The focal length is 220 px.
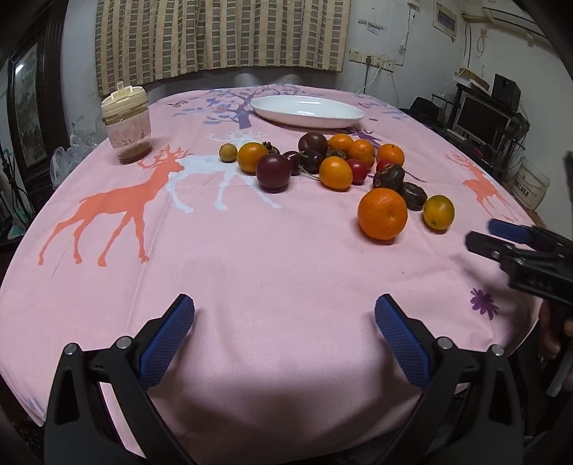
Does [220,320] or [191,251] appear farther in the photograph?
[191,251]

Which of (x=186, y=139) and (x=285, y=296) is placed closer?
(x=285, y=296)

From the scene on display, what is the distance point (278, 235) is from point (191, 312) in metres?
0.096

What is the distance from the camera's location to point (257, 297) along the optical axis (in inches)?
5.45

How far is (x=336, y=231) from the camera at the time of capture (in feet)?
0.619

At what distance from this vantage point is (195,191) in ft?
0.729

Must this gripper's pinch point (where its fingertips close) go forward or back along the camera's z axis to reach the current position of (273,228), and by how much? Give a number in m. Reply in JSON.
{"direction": "forward", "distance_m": 0.057}

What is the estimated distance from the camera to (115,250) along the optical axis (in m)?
0.157

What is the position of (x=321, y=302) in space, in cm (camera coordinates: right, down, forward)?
(2.5, 4.4, 13.8)

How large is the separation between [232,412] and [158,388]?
4.4cm

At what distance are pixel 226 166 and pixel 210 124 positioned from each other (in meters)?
0.196

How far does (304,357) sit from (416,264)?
4.82 inches

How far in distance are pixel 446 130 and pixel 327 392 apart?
1479 mm

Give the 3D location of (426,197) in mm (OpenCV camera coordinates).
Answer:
(169, -45, 217)

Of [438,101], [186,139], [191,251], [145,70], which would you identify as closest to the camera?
[191,251]

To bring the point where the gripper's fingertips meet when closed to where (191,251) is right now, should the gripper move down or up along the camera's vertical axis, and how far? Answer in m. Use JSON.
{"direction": "up", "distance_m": 0.022}

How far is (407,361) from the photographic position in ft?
0.227

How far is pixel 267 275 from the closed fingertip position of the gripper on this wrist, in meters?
0.025

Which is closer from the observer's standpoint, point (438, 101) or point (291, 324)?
point (291, 324)

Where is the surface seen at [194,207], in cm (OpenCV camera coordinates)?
(-8.7, -2.7, 20.3)

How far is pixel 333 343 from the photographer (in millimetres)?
116

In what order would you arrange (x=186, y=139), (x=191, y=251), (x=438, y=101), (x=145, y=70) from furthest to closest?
1. (x=438, y=101)
2. (x=145, y=70)
3. (x=186, y=139)
4. (x=191, y=251)

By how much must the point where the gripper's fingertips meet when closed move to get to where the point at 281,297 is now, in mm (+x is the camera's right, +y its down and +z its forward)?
(-1, 5, 9)

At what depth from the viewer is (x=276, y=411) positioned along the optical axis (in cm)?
8.6

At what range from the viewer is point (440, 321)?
0.119 m

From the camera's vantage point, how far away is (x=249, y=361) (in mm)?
107

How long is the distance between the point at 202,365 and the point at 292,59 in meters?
1.341
